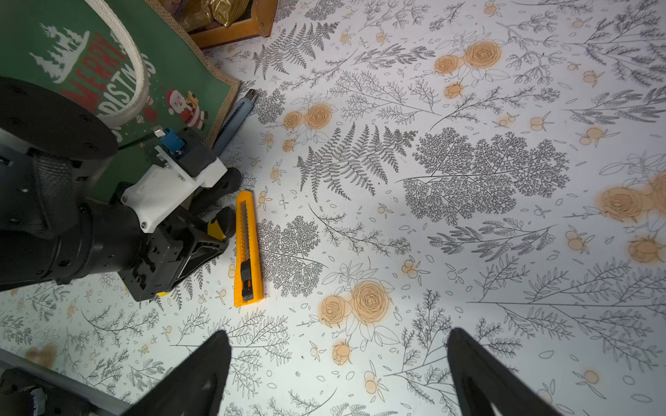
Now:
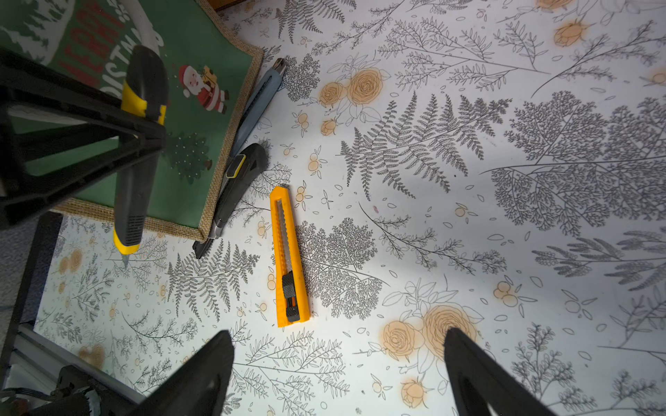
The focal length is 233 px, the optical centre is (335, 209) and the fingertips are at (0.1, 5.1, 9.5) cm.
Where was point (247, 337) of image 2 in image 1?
[206, 320]
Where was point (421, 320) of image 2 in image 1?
[350, 293]
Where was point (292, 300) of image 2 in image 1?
[248, 282]
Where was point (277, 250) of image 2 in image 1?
[238, 242]
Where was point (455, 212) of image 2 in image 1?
[377, 210]
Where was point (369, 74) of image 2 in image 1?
[322, 107]
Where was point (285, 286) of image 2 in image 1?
[242, 271]
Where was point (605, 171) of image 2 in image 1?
[473, 181]
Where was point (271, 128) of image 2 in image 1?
[242, 144]
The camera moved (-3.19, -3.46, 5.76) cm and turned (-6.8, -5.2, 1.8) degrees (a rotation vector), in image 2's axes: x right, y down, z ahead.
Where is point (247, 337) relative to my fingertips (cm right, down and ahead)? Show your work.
Same point in image 1: (206, 320)
Lens distortion: small
Without the rotation = (206, 320) rotated by (6.8, 5.2, -1.8) degrees = (240, 287)
Parallax in y = 287 - 337 = -50 px
Pixels from centre = 287 - 209 = 78 px
Depth = (focal length * move down - pixels from centre * move ahead) / parallax = (233 * (-3.46) - 78 * 5.76) / (-50) = (-806.18 - 449.28) / (-50) = -1255.46 / (-50) = 25.1 cm
Right of the camera ≈ -9.5 cm
Down from the camera ≈ 12.8 cm
From the fingertips = (right, down, depth) - fingertips = (-9.5, 12.8, 25.1) - (0.1, 5.1, 9.5) = (-9.6, 7.7, 15.6) cm
If I closed now, would that point be between the fingertips? no
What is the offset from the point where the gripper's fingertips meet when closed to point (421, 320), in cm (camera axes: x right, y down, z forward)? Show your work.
Same point in image 1: (350, 293)
Lens distortion: small
Without the rotation = (350, 293) rotated by (6.8, 5.2, -1.8) degrees = (373, 263)
Parallax in y = 263 - 320 = -57 px
Pixels from centre = 263 - 209 = 54 px
Depth = (focal length * move down - pixels from centre * move ahead) / parallax = (233 * (-3.46) - 54 * 5.76) / (-57) = (-806.18 - 311.04) / (-57) = -1117.22 / (-57) = 19.6 cm
Right of the camera ≈ 7.2 cm
Down from the camera ≈ 8.7 cm
From the fingertips = (right, down, depth) - fingertips = (7.2, 8.7, 19.6) - (0.1, 5.1, 9.5) = (7.1, 3.6, 10.1) cm
If I closed now, would that point be between the fingertips? no
